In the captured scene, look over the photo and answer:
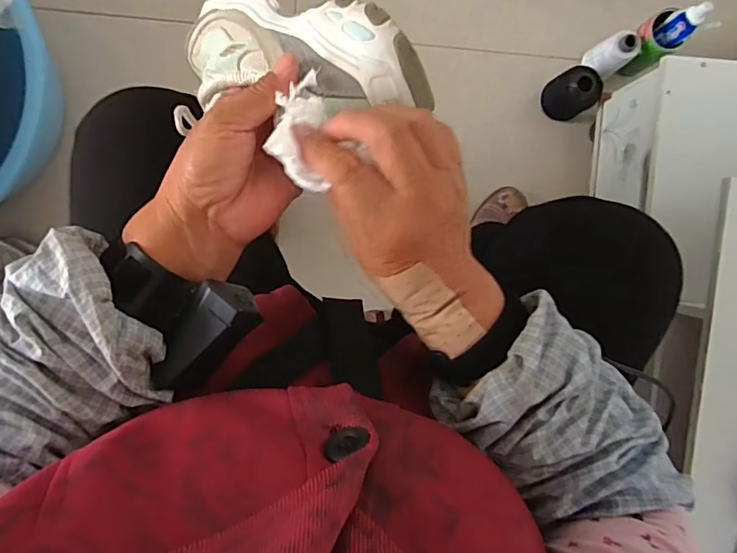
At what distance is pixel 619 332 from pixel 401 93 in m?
0.316

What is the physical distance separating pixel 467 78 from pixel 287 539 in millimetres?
835

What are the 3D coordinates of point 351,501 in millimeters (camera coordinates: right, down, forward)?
(-8, 100, 229)

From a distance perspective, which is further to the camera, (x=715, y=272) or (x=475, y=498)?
(x=715, y=272)

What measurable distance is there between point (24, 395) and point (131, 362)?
5.7cm

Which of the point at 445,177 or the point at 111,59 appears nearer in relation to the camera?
the point at 445,177

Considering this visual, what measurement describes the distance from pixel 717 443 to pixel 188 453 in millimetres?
561

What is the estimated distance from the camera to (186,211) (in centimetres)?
29.7

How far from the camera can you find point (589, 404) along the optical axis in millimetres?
325

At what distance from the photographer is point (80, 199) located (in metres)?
0.452

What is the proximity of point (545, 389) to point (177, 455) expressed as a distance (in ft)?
0.681

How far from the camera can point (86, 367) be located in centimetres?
27.4

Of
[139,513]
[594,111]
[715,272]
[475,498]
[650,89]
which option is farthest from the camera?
[594,111]

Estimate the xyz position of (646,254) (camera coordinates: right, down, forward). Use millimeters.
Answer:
(257, -21, 479)

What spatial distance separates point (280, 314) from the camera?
0.412 metres

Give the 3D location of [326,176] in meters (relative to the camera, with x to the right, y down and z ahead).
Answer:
(-0.024, -0.057, 0.287)

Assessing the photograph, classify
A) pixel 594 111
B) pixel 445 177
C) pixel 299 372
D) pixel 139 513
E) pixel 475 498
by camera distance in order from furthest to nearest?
pixel 594 111, pixel 299 372, pixel 445 177, pixel 475 498, pixel 139 513

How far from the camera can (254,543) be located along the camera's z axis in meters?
0.203

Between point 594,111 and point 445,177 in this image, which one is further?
point 594,111

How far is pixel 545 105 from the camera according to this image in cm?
87.2

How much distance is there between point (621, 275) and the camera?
1.596 feet

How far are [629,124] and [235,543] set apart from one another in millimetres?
760

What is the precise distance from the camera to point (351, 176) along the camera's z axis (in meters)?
0.277
